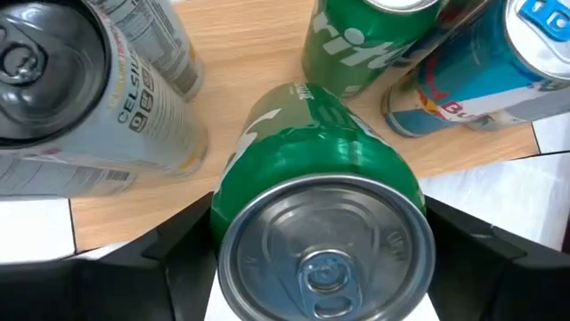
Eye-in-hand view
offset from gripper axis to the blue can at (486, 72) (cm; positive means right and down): [8.9, -4.7]
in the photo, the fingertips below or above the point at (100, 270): above
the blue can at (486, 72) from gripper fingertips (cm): 11.2
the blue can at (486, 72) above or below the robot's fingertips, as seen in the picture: above
